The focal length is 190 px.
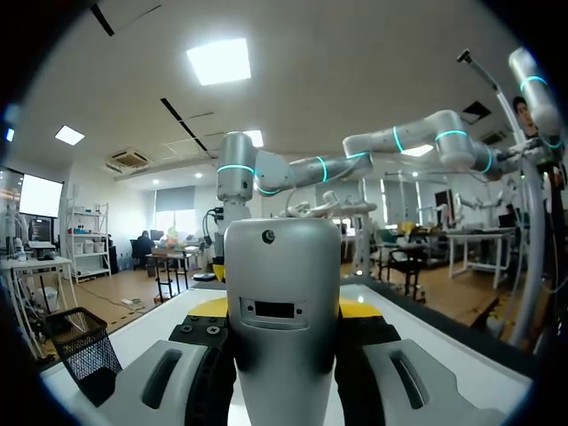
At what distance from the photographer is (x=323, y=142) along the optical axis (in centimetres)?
341.0

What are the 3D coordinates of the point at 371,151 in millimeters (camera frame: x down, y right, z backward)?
(-241, 294, -589)

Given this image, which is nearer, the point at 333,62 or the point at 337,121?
the point at 333,62

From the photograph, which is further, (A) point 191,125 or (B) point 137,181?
(B) point 137,181

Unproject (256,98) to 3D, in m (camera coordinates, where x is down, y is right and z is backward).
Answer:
(-1.566, -0.415, -2.039)

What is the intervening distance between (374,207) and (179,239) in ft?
7.582

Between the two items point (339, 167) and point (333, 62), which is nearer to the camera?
point (339, 167)

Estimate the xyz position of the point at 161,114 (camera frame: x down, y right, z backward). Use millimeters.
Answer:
(-1482, -1803, -1904)

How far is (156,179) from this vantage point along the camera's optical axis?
156.60 inches

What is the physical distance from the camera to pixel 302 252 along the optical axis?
72mm

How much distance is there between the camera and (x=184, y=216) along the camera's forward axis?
178.69 inches

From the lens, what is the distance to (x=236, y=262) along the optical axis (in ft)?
0.251

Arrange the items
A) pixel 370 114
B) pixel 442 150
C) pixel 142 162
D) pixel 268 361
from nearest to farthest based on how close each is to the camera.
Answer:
1. pixel 268 361
2. pixel 442 150
3. pixel 370 114
4. pixel 142 162

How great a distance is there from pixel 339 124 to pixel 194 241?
4.187 m

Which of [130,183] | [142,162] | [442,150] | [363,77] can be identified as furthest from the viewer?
[130,183]

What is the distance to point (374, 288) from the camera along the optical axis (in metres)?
0.509

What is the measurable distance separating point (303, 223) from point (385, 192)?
200.09 inches

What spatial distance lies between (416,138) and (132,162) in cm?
478.4

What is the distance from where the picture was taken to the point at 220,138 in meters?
2.981

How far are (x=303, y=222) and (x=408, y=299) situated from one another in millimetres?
475

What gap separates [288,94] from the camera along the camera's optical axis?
201.7 cm

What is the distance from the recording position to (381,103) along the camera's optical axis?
2.054 meters

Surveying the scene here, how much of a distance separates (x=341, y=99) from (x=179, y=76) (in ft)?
6.747
